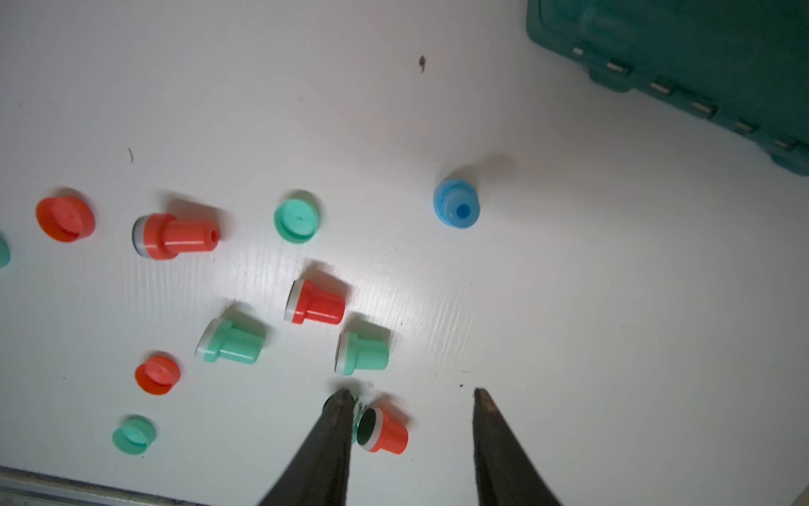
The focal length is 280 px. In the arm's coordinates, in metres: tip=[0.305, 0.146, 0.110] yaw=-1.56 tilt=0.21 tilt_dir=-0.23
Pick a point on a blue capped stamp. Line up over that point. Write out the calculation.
Blue capped stamp: at (456, 209)
Spot straight below the gripper: (404, 284)
Gap right in the picture ~ 0.026 m
Gap up in the picture ~ 0.054 m
Picture right, in the arm's axes = (cos(yaw), sin(yaw)) = (cos(-1.56), sin(-1.56)) = (0.011, -1.000)
Picture up, in the arm's axes = (-sin(yaw), cos(yaw)) = (1.000, 0.011)
Move = gap right * picture right + gap up * picture up = 0.026 * (0.011, -1.000) + 0.054 * (1.000, 0.011) = (0.054, -0.025) m
Target = tip + move = (0.305, 0.146) + (0.054, -0.025) = (0.359, 0.121) m
Distance to move = sqrt(0.054**2 + (-0.025)**2) = 0.060 m
Lined up before the move (within 0.02 m)? 0.060 >= 0.02, so no
